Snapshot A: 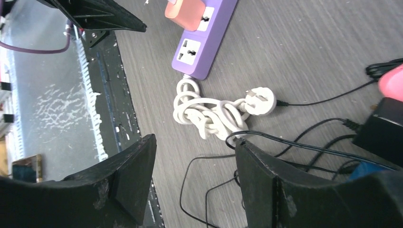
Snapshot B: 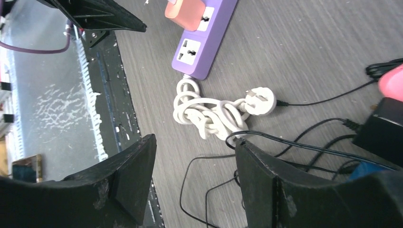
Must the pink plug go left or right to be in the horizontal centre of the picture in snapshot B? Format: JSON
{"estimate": "left"}

